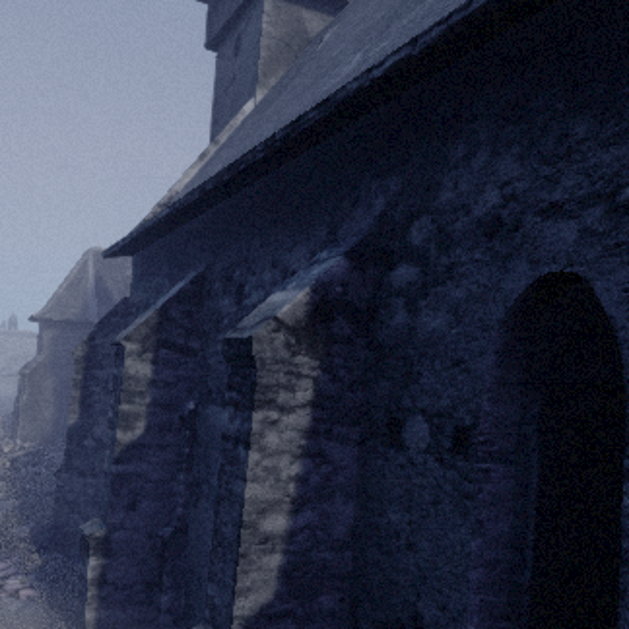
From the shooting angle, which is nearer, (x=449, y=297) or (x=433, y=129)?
(x=449, y=297)

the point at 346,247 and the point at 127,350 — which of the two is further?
the point at 127,350

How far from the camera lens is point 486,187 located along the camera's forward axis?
4.72 metres

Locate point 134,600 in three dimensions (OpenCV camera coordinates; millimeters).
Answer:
(-2659, 4246, 8586)

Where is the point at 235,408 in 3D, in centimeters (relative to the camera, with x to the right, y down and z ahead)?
(-72, 85, 545)

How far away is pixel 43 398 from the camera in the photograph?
108ft

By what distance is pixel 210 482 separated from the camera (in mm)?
8497

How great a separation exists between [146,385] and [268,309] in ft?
13.4

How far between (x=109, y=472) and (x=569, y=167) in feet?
23.6

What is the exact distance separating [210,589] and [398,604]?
1659mm

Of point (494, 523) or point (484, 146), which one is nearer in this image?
point (494, 523)

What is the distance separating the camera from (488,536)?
4.45m

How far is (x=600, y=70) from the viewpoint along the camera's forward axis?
4.06 meters

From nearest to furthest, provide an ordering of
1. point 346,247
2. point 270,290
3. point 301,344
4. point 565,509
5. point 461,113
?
1. point 565,509
2. point 461,113
3. point 301,344
4. point 346,247
5. point 270,290

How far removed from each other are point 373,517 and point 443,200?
266cm

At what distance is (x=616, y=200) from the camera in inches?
152

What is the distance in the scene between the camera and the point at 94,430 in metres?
13.1

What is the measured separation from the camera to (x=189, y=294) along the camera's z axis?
9.37 meters

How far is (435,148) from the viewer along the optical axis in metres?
5.24

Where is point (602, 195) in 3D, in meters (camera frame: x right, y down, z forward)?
(1.61, -0.66, 3.93)

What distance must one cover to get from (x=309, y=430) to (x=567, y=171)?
274cm

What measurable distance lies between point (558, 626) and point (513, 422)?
135 cm

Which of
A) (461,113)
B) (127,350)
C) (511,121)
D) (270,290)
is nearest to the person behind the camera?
(511,121)
